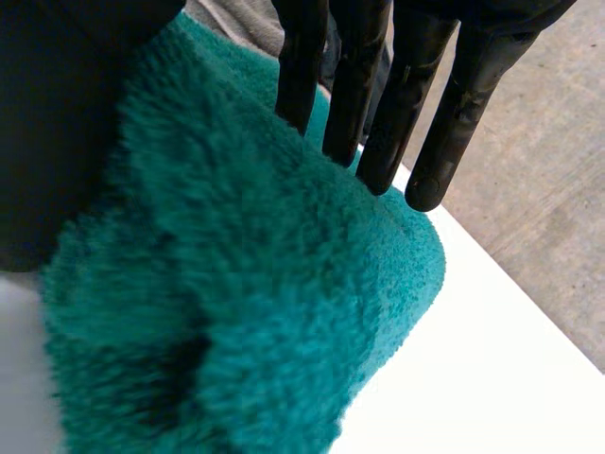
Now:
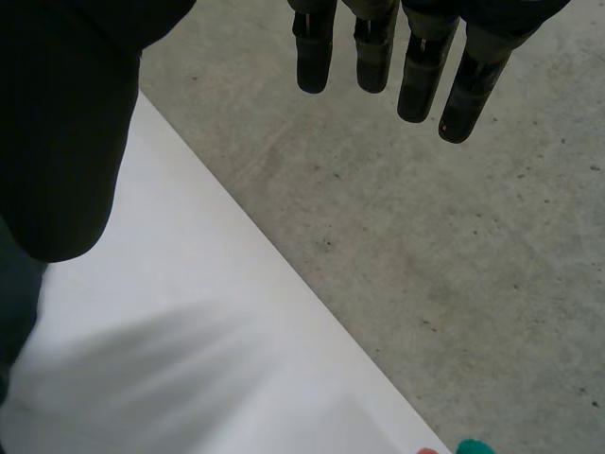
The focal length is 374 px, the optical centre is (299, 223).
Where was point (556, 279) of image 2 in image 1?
out of view
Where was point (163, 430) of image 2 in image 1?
out of view
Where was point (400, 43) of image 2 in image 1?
out of view
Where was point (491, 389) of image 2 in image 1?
out of view
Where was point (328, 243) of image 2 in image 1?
out of view
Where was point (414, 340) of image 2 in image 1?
out of view
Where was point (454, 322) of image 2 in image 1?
out of view
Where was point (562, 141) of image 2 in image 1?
out of view
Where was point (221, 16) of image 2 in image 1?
hidden
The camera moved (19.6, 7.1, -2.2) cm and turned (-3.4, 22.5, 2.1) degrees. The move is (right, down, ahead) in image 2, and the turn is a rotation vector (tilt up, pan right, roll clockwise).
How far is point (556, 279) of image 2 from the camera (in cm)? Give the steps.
Match in image 1: out of view, so can't triangulate
Depth ≈ 54.7 cm
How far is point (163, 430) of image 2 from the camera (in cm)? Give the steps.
Match in image 1: out of view, so can't triangulate
Depth ≈ 21.5 cm
